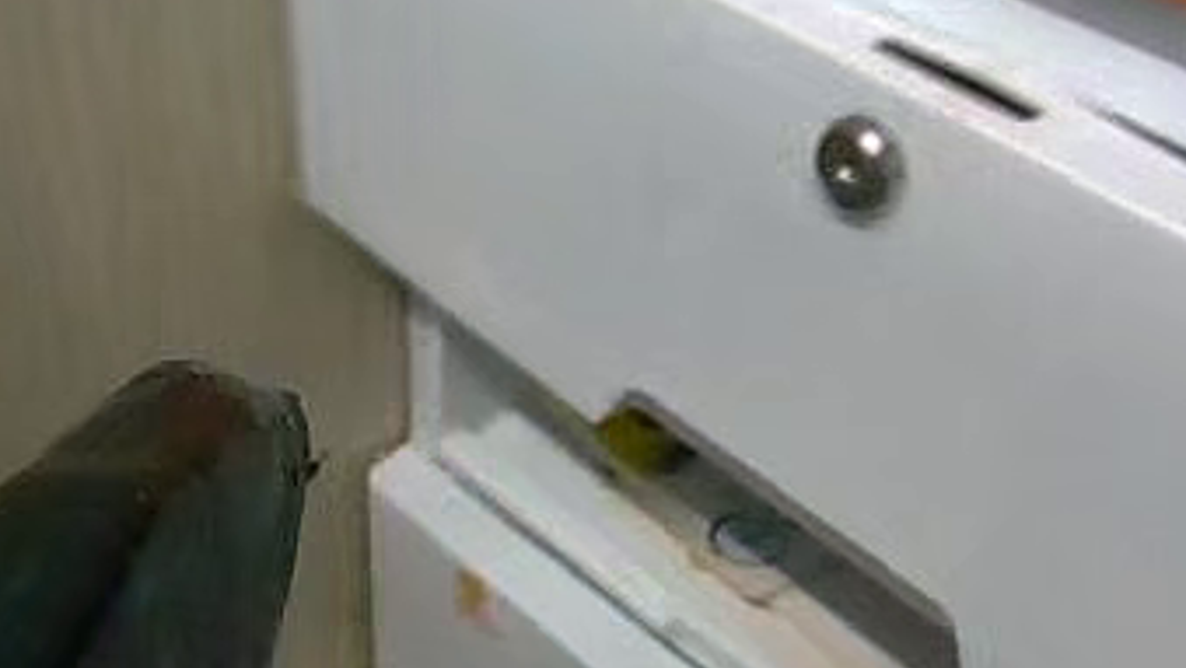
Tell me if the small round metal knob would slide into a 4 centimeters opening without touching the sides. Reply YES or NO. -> YES
